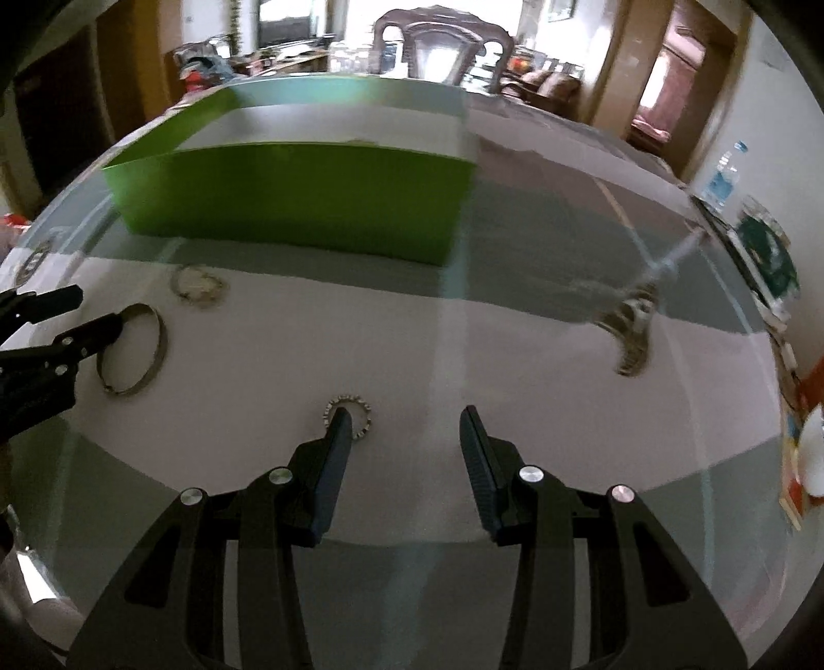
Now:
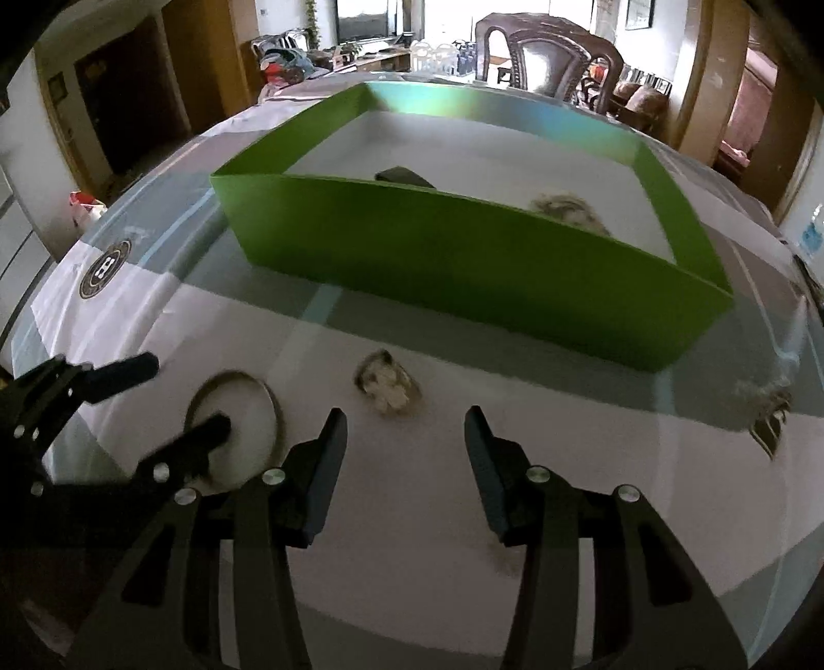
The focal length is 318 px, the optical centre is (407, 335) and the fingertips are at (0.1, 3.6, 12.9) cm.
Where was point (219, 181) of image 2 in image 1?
[107, 172]
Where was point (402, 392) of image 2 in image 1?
[201, 287]
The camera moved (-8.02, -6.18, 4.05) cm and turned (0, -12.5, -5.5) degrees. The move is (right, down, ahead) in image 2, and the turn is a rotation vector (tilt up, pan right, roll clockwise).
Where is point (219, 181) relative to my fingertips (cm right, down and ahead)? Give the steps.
Same point in image 1: (107, 172)
Lens distortion: too large to triangulate
Depth by eye ~ 13.5 cm
Right of the camera ~ -10.2 cm
Down from the camera ~ -8.3 cm
Offset = (right, down, depth) - fingertips = (-10.2, -8.3, 13.5) - (0.1, 3.6, 12.9) = (-10.3, -11.9, 0.6) cm
Between the fingers? no
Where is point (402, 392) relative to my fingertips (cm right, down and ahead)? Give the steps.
Same point in image 1: (201, 287)
Lens distortion: too large to triangulate
Depth by eye ~ 13.7 cm
Right of the camera = (x - centre x) * depth / focal length = (402 - 407) * 13.7 / 318 = -0.2 cm
Down from the camera = (y - centre y) * depth / focal length = (392 - 335) * 13.7 / 318 = 2.5 cm
Offset = (right, down, depth) - fingertips = (-0.2, 2.5, 13.7) - (0.1, 3.6, 12.9) = (-0.3, -1.1, 0.8) cm
Between the fingers? maybe
